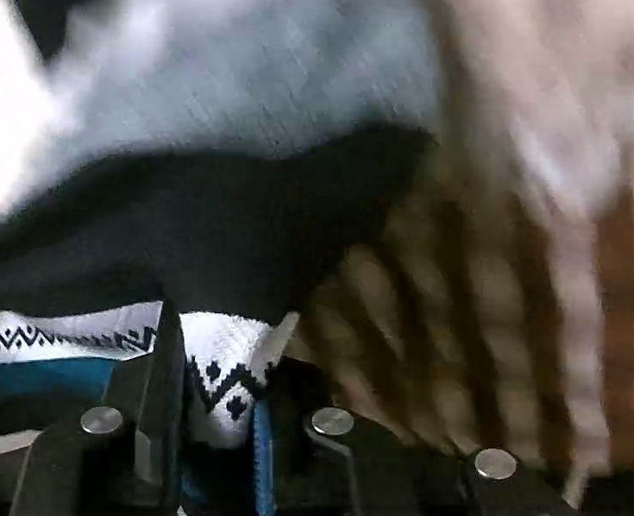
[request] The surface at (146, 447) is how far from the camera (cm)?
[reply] about 7.8 cm
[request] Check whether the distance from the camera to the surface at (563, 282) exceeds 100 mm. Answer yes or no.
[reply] yes
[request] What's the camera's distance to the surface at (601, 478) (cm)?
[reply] about 18.2 cm
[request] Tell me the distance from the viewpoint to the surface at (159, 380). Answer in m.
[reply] about 0.092 m
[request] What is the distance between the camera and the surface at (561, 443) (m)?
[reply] about 0.187 m
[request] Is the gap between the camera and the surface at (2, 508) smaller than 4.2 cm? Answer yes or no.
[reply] no
